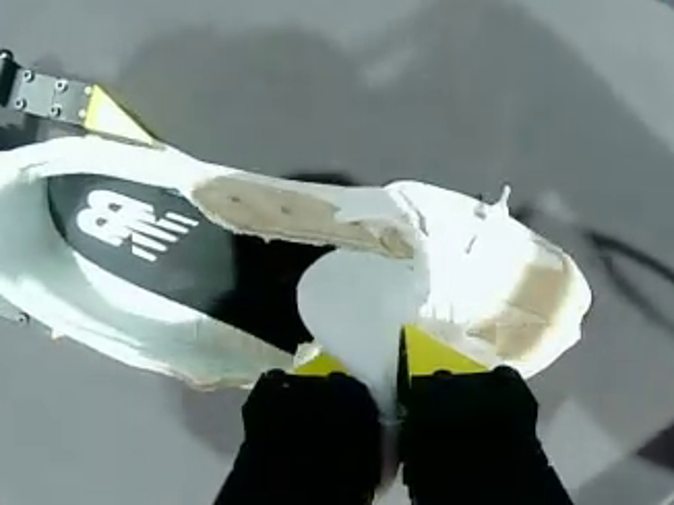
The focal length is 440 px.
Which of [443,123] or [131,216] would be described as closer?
[131,216]

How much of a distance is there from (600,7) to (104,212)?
31.8 centimetres

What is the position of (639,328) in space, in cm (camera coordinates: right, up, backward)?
(20.7, -6.3, -25.2)

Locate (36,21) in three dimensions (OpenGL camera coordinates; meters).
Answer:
(-0.199, 0.132, -0.203)

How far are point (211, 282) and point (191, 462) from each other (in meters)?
0.14

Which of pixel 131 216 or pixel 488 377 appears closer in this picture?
pixel 488 377

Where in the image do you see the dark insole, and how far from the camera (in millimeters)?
(135, 234), 188 millimeters

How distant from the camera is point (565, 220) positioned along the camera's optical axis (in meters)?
0.24

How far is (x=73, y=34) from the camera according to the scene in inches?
8.13

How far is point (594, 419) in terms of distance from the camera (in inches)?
10.23

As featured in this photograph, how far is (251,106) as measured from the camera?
8.64 inches

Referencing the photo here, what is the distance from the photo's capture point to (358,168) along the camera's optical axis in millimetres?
227

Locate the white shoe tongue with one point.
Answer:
(350, 305)

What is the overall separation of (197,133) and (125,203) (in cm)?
6.1

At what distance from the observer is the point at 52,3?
202mm

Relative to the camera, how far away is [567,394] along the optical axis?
255 millimetres

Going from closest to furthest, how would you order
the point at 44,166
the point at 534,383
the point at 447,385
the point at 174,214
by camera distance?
the point at 447,385 → the point at 44,166 → the point at 174,214 → the point at 534,383

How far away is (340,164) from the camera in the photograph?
22.6 cm

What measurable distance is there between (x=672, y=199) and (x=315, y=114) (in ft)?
0.82
